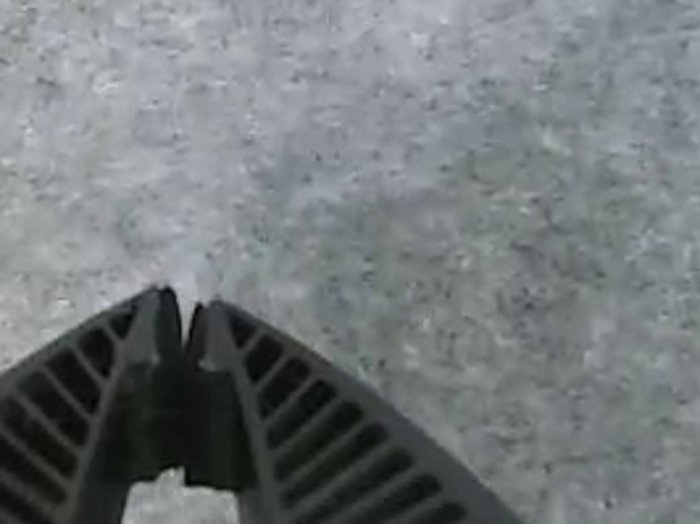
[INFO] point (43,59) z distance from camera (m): 0.198
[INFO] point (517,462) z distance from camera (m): 0.176
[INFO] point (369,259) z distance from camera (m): 0.184
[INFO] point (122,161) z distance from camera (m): 0.192
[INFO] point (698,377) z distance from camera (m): 0.177
